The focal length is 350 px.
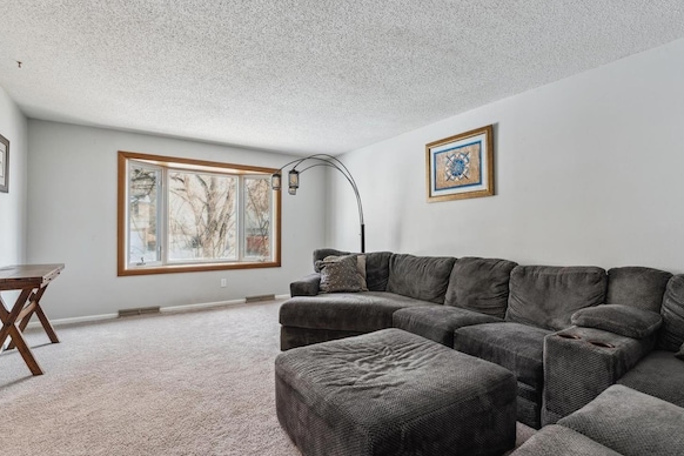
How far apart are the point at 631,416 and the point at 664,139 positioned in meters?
1.95

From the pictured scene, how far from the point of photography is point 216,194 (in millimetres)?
5273

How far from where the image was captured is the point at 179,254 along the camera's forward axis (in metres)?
4.97

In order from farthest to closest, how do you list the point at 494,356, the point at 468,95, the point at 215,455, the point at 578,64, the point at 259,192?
the point at 259,192, the point at 468,95, the point at 578,64, the point at 494,356, the point at 215,455

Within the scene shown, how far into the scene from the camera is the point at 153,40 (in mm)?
2280

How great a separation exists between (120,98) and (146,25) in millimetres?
1457

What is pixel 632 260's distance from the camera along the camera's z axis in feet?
7.60

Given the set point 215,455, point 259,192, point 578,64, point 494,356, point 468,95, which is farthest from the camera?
point 259,192

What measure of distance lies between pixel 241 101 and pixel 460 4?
2159 mm

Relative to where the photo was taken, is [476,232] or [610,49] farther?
[476,232]

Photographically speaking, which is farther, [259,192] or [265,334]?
[259,192]

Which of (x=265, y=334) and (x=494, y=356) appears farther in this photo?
(x=265, y=334)

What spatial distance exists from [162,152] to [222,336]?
2.60m

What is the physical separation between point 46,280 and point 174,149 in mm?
2469

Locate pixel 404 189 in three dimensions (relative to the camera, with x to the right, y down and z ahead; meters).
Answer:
(0.78, -0.47, 4.25)

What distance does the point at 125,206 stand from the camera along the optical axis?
4.40 m

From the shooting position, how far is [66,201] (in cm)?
410

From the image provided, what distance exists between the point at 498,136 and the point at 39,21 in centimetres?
347

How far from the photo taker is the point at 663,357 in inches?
66.9

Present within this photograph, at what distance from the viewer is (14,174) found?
3.52m

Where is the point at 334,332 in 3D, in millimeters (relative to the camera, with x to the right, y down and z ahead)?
(-63, 912, 3043)

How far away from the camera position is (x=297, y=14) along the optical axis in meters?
1.99

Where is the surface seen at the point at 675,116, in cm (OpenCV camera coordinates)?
(212, -71, 213)
